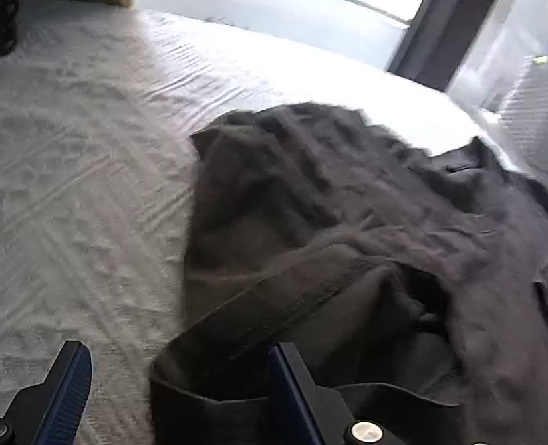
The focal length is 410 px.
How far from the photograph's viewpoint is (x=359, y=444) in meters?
0.073

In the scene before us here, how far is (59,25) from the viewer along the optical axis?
0.274 m

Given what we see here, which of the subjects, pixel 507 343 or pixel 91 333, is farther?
pixel 507 343

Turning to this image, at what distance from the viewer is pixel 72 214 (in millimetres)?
163

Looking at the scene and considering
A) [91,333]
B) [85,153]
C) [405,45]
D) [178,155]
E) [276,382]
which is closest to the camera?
[276,382]

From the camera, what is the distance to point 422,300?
0.199 m

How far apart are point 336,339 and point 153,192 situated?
0.364 ft

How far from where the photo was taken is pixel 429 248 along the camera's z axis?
242mm

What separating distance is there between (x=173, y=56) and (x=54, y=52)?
0.303 feet

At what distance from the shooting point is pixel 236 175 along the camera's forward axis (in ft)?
0.611

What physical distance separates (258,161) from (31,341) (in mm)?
127

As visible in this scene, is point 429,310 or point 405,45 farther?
point 405,45

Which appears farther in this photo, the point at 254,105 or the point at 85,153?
the point at 254,105

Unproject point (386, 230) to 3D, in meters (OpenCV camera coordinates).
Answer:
(0.067, 0.004, 0.236)

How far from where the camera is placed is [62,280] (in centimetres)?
14.1

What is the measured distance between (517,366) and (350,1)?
1941mm

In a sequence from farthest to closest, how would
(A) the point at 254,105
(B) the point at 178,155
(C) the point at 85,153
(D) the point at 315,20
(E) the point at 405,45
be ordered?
(D) the point at 315,20
(E) the point at 405,45
(A) the point at 254,105
(B) the point at 178,155
(C) the point at 85,153

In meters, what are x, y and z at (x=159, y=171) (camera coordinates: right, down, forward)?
(-0.058, -0.026, 0.201)

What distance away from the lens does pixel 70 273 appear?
5.68 inches

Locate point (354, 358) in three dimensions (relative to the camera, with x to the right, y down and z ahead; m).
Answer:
(0.030, 0.048, 0.140)

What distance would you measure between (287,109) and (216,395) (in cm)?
19.9

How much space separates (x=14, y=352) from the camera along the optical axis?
0.115 m

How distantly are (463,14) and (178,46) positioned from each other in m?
0.388
